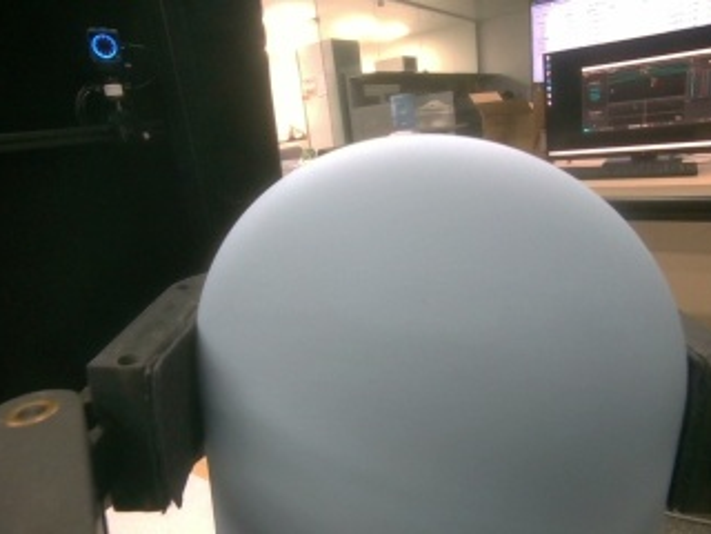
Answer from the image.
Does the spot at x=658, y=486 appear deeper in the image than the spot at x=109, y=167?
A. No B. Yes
A.
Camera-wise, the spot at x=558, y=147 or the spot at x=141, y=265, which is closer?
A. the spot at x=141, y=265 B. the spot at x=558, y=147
A.
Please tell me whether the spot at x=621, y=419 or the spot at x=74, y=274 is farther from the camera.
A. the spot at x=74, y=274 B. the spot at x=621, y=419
A.
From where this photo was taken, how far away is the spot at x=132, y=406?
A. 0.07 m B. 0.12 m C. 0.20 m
A.
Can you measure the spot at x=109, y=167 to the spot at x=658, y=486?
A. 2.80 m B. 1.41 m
B.
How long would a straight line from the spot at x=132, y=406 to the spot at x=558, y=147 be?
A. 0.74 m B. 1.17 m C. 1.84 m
C.
